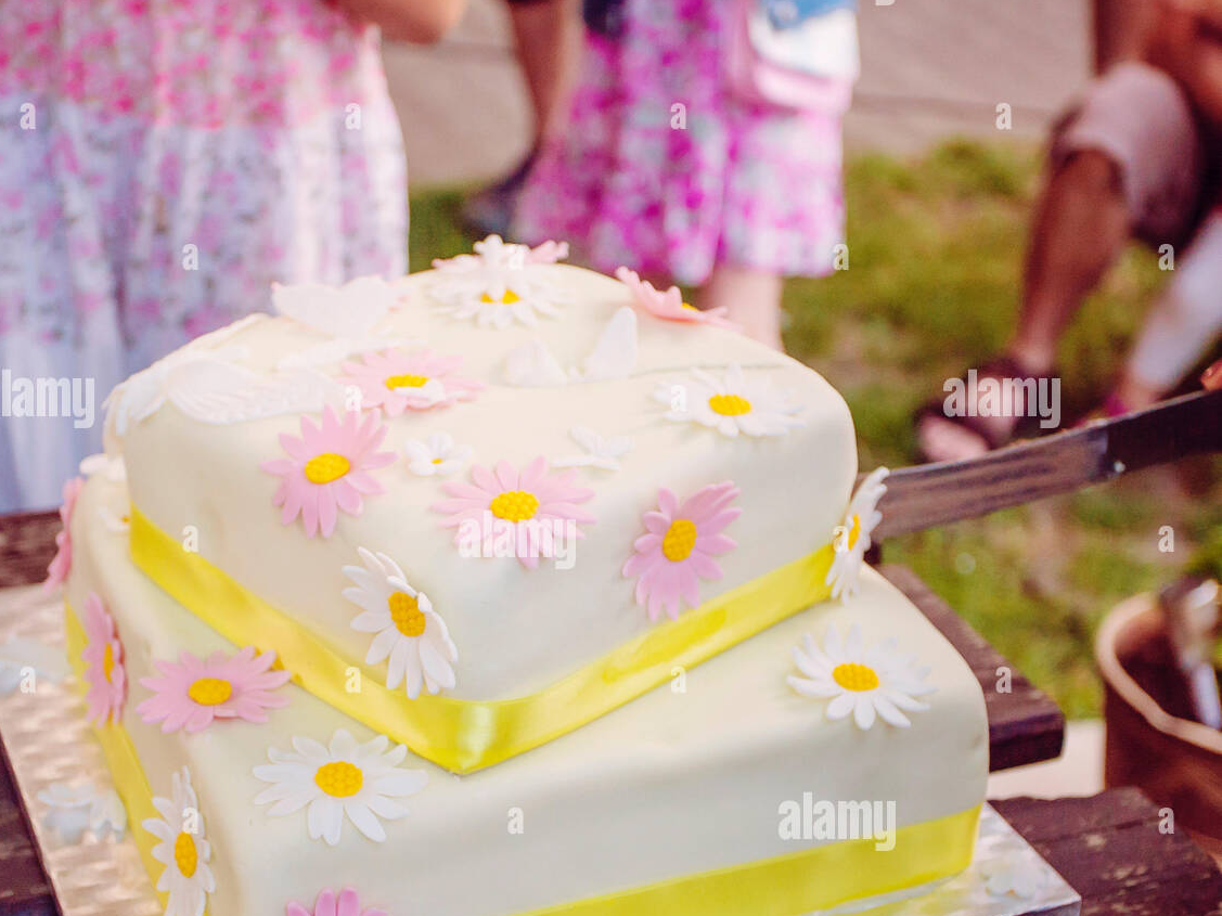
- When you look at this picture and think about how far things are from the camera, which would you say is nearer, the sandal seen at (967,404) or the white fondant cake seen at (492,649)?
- The white fondant cake.
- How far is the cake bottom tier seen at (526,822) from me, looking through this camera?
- 83.1 cm.
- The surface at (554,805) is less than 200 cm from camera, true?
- Yes.
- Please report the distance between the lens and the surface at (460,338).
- 93.3 cm.
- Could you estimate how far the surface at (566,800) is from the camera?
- 83.4 cm.
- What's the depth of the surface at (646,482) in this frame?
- 84.3 cm.
